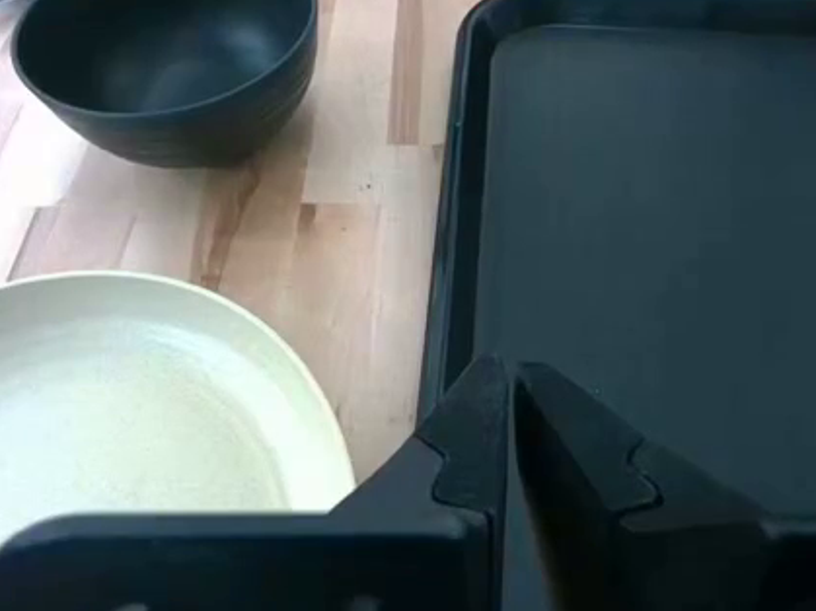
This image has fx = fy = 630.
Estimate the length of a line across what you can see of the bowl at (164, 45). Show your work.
Actual span: about 14.5 cm
Edges: (12, 50), (314, 50)
Apparent span = 314 - 12 = 302 px
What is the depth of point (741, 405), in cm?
28.9
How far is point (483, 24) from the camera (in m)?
0.425
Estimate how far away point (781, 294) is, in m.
0.321
